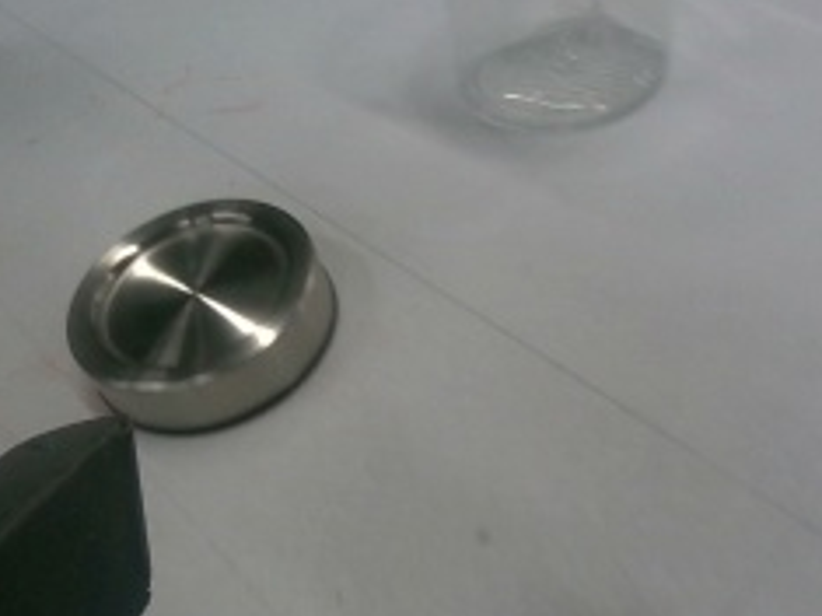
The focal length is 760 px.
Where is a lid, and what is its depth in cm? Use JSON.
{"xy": [201, 316], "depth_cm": 20.5}
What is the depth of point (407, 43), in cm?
30.5
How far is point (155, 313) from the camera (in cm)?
20.9
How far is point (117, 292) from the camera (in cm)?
21.5
